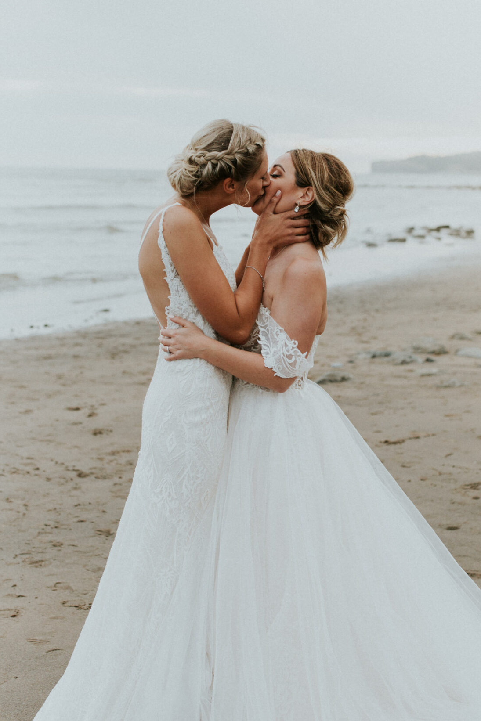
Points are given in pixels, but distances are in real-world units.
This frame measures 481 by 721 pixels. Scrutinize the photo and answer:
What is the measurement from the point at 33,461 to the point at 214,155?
4594mm

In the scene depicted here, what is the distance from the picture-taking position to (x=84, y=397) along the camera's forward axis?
8498mm

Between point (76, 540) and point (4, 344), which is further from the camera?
point (4, 344)

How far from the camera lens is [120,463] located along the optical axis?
6491 mm

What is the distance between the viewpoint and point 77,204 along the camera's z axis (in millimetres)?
35801

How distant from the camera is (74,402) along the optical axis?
27.2ft

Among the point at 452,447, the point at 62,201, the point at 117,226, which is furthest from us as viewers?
the point at 62,201

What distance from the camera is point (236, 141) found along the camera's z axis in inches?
100

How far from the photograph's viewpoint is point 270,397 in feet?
9.07

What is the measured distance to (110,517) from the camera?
17.7 ft

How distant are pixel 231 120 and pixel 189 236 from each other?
40cm

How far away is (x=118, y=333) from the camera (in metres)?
11.8

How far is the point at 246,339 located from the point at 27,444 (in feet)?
15.6

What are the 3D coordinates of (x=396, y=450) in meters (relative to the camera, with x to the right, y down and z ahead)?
(1.24, 0.71, 6.47)

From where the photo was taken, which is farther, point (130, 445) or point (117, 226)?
point (117, 226)

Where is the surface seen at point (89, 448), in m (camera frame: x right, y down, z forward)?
(-1.28, 0.74, 6.89)

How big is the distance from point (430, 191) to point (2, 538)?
65.0 m

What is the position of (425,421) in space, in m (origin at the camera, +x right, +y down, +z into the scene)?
(1.64, 0.54, 7.22)

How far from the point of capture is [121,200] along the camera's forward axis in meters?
40.1

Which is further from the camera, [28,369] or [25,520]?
[28,369]

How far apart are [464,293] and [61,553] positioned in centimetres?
1181

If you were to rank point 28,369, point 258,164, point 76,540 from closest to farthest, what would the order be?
1. point 258,164
2. point 76,540
3. point 28,369

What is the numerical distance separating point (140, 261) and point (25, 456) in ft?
14.4
